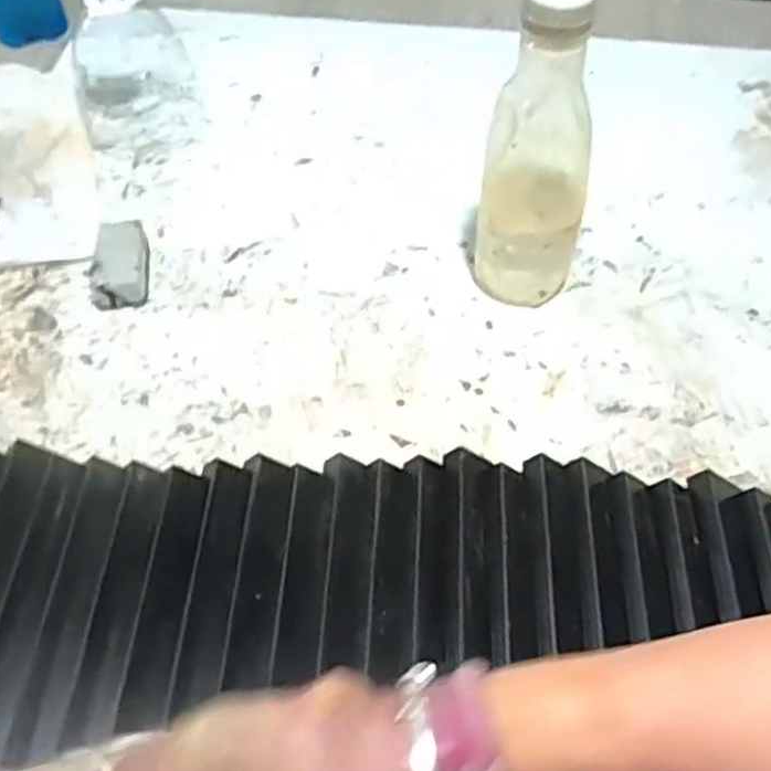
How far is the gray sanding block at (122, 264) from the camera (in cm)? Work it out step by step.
Opposite edges: (119, 221), (119, 308)
Physical size ≈ 6.6 cm
Size in pixels = 308 - 221 = 87 px
Focal length ≈ 810 px
Distance from the camera = focal length * physical size / size in pixels = 810 * 6.6 / 87 = 61.4 cm
